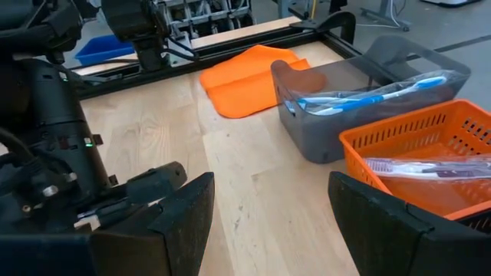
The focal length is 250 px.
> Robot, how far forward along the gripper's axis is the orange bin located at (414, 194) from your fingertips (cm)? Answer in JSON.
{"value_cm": 11.8}
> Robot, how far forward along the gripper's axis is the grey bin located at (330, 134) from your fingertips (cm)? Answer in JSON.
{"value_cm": 15.3}
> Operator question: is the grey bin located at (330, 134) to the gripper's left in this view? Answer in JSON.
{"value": false}
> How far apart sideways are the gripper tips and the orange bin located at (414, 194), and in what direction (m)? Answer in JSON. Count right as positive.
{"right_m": 0.159}
